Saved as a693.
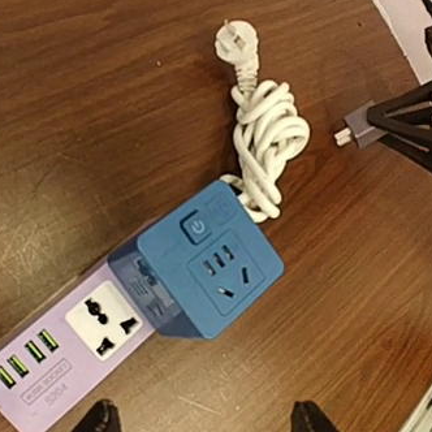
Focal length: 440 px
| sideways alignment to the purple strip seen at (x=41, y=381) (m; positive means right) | -0.087 |
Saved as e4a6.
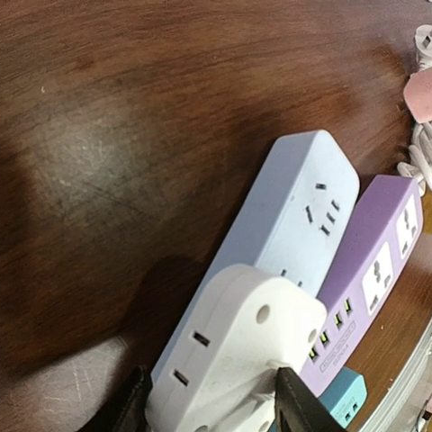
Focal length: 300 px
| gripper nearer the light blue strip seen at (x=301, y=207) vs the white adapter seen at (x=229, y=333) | white adapter |
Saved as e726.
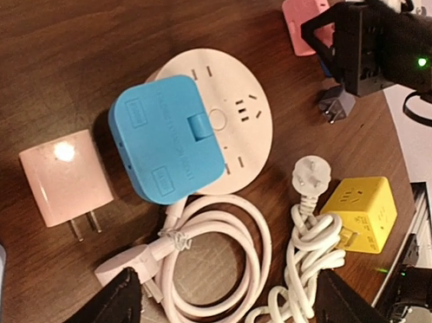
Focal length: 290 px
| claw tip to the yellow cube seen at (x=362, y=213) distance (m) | 0.202 |
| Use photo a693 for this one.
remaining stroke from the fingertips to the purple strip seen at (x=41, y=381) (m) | 0.084 |
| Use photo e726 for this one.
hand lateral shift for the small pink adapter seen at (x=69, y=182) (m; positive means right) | -0.083 |
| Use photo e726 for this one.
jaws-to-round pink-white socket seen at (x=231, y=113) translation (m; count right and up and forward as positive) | 0.002, 0.017, 0.127 |
